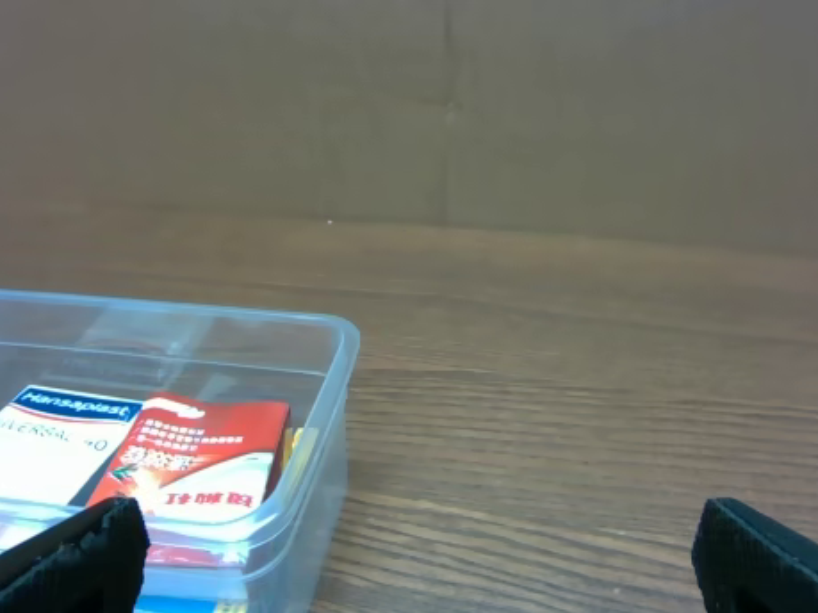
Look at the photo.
How far should the hand move laterally to line up with the red box near <189, 457>? It comes to 9.9 cm left.
How far away along the pointing direction is the red box near <189, 457> from the gripper fingertips? 13.3 cm or so.
